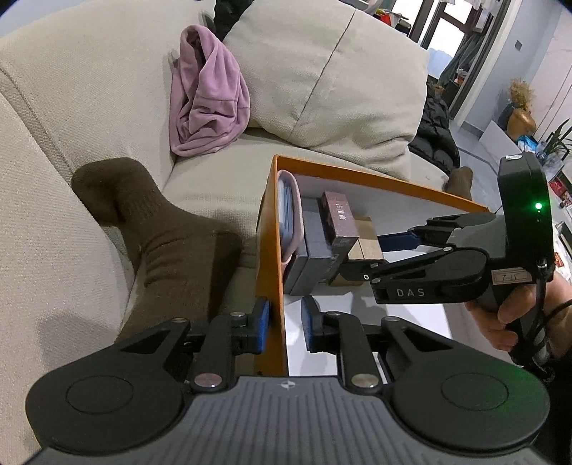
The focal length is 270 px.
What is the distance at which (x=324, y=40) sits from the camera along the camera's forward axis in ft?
1.268

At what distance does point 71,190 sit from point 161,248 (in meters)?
0.107

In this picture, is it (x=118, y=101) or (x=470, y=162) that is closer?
(x=118, y=101)

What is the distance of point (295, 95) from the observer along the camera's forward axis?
38.7cm

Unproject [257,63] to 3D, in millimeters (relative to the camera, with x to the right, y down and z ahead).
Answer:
(-47, -295, 370)

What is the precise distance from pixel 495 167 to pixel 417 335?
2625 millimetres

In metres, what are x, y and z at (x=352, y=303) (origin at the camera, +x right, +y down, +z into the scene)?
(0.073, 0.067, 0.284)

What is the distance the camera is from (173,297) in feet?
0.688

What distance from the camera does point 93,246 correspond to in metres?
0.214

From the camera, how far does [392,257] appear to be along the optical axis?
336 mm

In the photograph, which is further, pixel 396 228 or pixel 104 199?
pixel 396 228

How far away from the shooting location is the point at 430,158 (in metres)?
0.546

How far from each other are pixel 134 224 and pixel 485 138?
2988 millimetres

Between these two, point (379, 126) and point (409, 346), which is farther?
point (379, 126)

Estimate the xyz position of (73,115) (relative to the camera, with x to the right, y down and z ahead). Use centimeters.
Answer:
(-20.4, -12.2, 17.6)

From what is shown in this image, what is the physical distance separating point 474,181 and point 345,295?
182.0 cm

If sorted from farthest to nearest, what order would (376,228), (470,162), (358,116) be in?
1. (470,162)
2. (358,116)
3. (376,228)

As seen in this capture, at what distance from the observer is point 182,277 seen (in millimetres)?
224

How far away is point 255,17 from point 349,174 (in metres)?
0.397

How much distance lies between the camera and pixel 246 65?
36.9 centimetres

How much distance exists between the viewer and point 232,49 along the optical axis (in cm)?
37.0

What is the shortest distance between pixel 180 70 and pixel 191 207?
0.231 meters

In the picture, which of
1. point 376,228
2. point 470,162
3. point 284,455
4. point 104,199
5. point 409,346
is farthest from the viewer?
point 470,162
